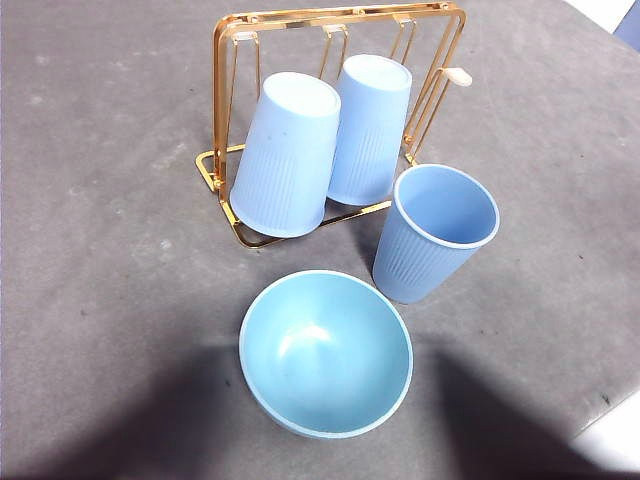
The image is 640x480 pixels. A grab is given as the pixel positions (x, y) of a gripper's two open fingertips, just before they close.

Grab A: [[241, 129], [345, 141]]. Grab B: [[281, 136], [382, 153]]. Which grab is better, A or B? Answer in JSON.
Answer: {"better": "A", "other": "finger_hits_object"}

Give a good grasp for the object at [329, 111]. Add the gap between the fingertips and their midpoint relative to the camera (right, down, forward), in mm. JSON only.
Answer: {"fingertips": [[236, 125], [349, 150]], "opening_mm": 85, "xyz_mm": [-25, -76, 335]}

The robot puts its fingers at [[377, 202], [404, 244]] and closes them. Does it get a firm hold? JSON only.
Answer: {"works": false, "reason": "finger_hits_object"}

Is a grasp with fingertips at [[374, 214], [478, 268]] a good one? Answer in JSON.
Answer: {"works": true}

